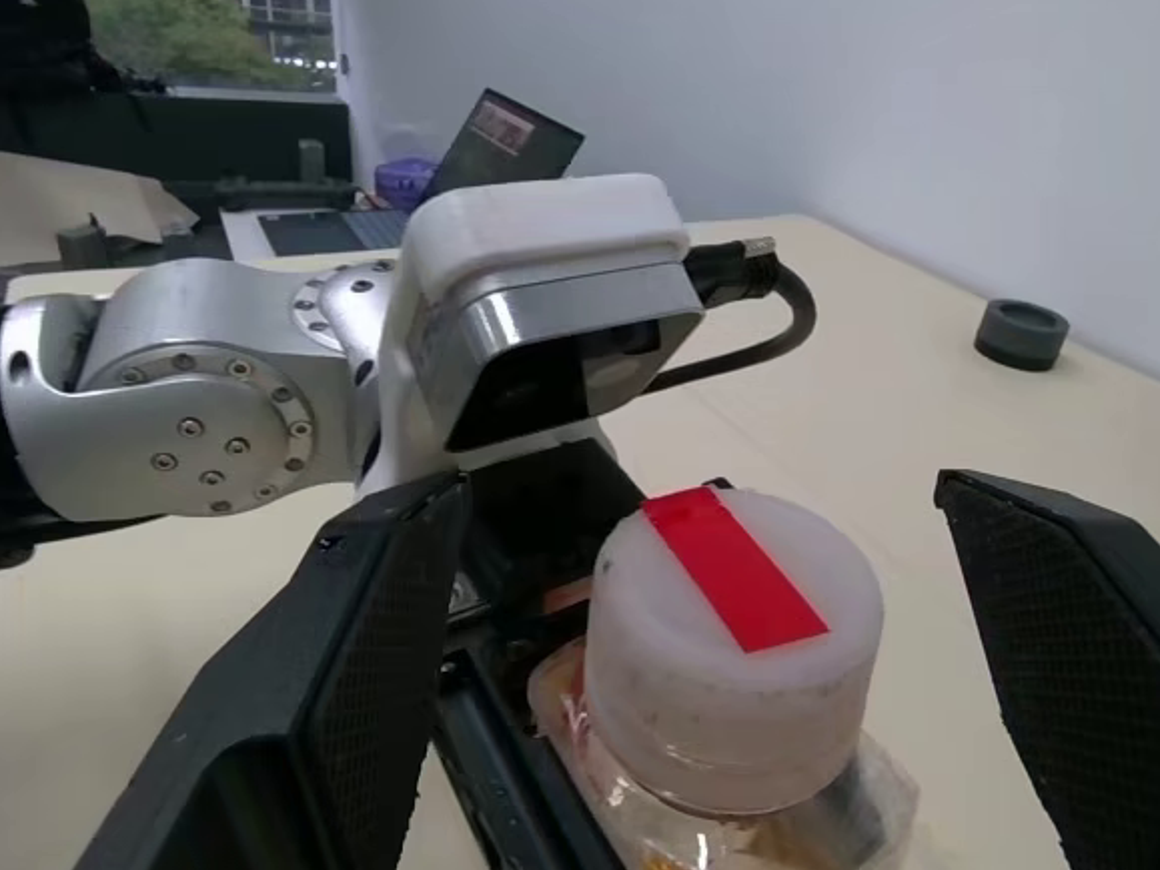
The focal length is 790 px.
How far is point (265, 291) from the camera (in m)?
0.197
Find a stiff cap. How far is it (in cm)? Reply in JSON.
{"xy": [736, 624], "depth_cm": 9.3}
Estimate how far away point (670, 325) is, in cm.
12.4
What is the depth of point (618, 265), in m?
0.120
